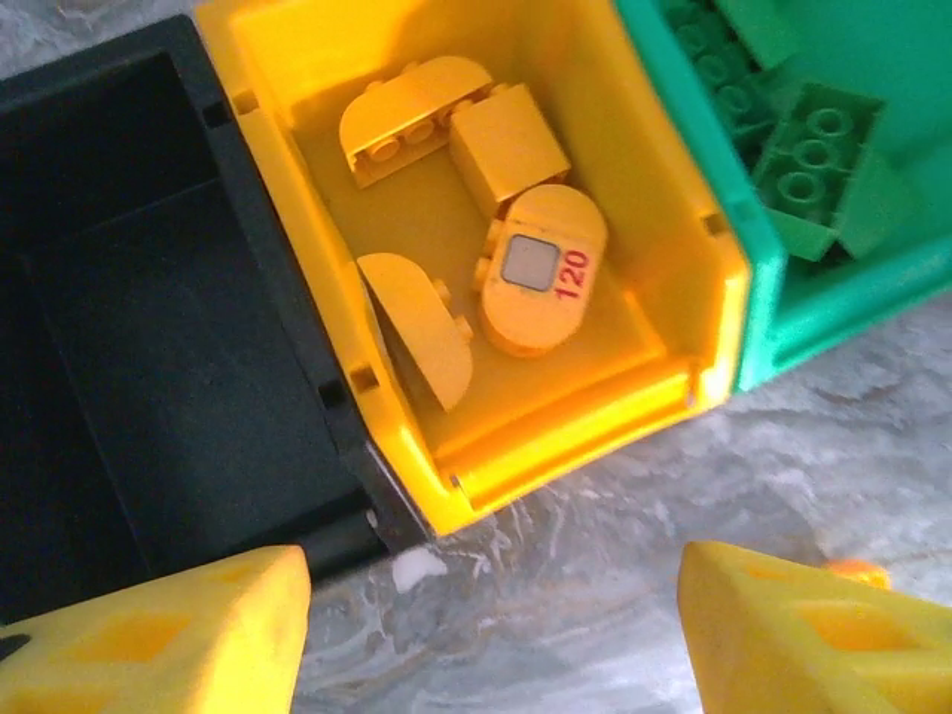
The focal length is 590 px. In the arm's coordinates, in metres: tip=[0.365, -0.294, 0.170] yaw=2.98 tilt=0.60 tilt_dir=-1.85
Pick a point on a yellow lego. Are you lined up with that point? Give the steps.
Yellow lego: pixel (394, 125)
Spot straight below the gripper: (465, 509)
Error right in the picture ~ -0.027 m
Error up in the picture ~ 0.140 m
Picture right, in the arm's axes = (cos(yaw), sin(yaw)) = (cos(2.98), sin(2.98)) = (-0.987, 0.161)
Picture up, in the arm's axes = (-sin(yaw), cos(yaw)) = (-0.161, -0.987)
Move = error right * picture right + error up * picture up = -0.027 * (-0.987, 0.161) + 0.140 * (-0.161, -0.987) = (0.004, -0.143) m
Target = tip + move = (0.365, -0.294) + (0.004, -0.143) = (0.369, -0.437) m
Length of the move = sqrt(0.004**2 + (-0.143)**2) = 0.143 m
Lined up (within 0.02 m)? 0.143 >= 0.02, so no
